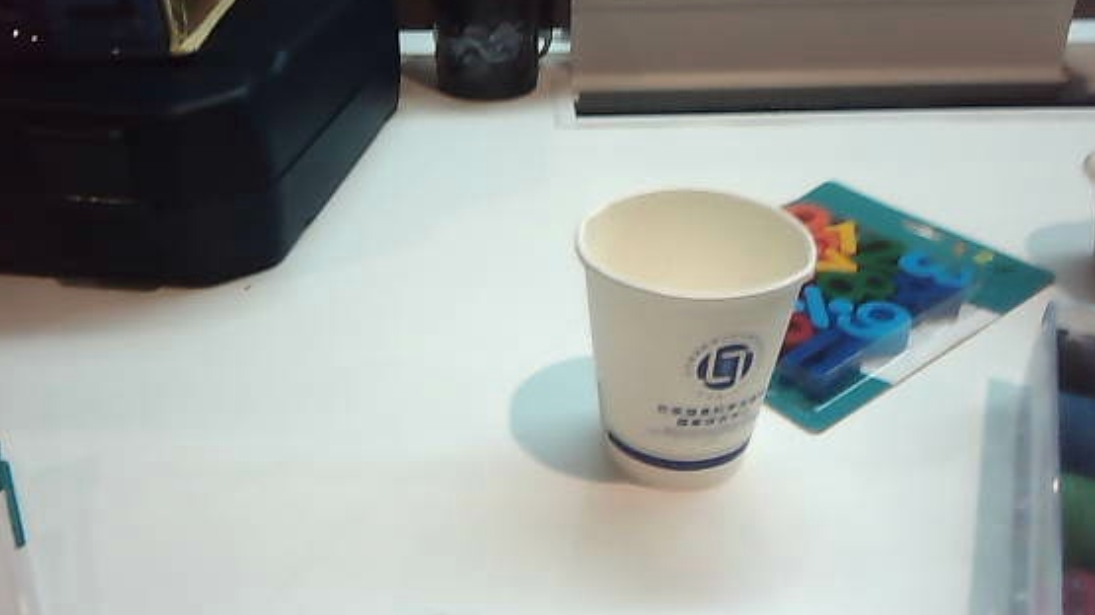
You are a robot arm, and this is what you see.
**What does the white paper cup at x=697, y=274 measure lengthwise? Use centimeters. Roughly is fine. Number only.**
10

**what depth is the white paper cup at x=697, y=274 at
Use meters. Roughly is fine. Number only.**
0.32

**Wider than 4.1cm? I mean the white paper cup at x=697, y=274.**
Yes

